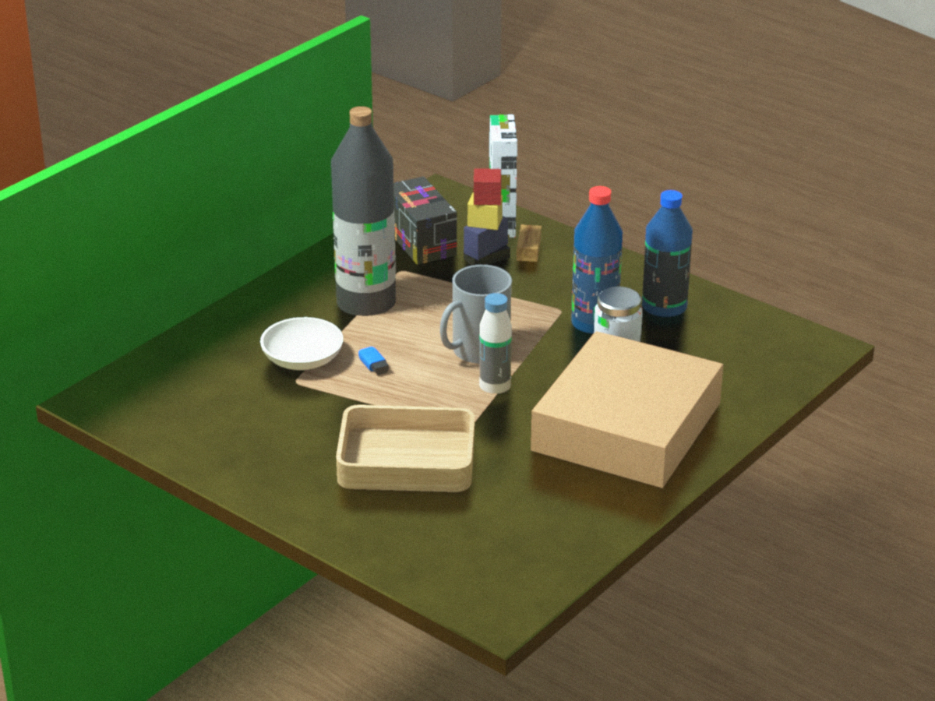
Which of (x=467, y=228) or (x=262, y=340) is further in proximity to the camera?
(x=467, y=228)

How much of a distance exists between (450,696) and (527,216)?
851 millimetres

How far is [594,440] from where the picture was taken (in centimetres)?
270.1

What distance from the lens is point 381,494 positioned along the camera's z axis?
267.8 cm

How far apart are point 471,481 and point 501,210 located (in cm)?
57.8

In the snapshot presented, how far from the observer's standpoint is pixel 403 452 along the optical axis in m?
2.751

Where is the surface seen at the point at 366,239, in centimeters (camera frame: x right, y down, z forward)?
(-14.4, -15.8, 296.4)

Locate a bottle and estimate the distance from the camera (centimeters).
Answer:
(495, 346), 282.6 centimeters

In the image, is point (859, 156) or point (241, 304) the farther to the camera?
point (859, 156)

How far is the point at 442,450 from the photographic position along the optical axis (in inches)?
108.44

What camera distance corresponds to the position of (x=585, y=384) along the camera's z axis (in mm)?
2774

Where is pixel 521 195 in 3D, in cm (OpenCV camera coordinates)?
(13.0, -37.4, 500.2)

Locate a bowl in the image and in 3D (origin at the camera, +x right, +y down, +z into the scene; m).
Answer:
(301, 343), at (-0.236, -0.011, 2.967)

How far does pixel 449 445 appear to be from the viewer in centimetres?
276.5

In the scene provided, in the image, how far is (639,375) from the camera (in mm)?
2793

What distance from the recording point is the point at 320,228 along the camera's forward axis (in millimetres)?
3450

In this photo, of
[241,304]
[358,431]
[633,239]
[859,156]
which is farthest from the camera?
[859,156]

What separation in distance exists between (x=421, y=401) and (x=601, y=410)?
271 millimetres

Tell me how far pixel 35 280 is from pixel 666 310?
0.910m
